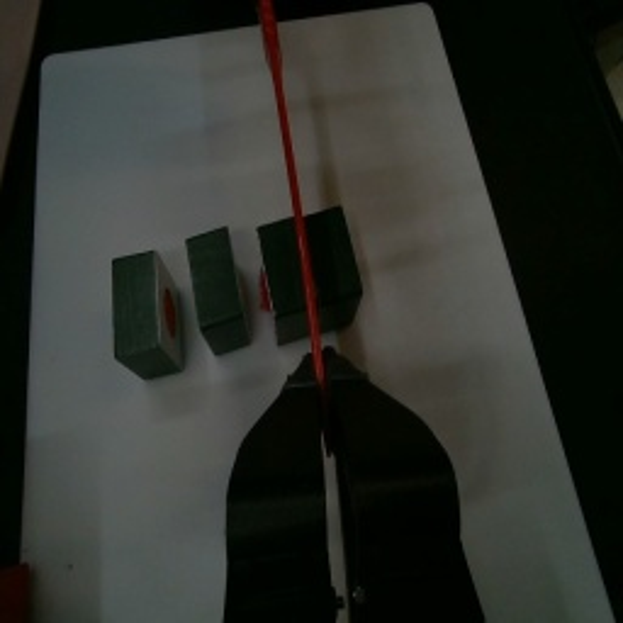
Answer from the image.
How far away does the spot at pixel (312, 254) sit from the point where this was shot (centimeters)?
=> approx. 17.6 cm
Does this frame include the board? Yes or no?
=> yes
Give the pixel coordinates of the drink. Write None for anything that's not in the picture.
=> None
